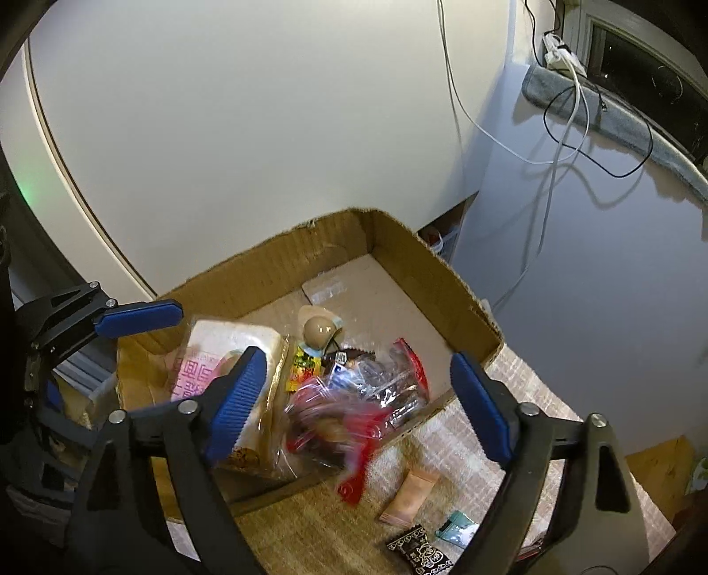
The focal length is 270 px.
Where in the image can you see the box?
(455,283)

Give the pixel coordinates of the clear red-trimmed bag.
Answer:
[367, 398]

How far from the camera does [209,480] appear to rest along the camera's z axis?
0.041 meters

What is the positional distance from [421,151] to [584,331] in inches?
22.03

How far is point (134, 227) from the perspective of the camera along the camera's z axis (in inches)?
6.68

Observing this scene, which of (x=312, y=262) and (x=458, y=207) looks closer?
(x=312, y=262)

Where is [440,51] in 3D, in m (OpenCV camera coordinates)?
(0.109, -0.292, 0.246)

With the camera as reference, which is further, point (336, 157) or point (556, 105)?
point (556, 105)

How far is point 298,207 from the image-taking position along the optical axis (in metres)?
0.289

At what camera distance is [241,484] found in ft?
0.486

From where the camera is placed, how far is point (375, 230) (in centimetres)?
25.3

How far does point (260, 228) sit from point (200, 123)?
131 mm

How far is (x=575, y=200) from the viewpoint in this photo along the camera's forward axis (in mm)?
384

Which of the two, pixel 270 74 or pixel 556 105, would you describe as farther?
pixel 556 105

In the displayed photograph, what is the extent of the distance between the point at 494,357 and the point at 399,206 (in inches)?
12.36

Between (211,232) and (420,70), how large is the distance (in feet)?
0.995

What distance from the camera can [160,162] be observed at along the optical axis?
157 mm

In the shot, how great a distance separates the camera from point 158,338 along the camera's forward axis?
0.659 ft

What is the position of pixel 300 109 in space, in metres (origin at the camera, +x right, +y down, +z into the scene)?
(-0.050, -0.156, 0.211)
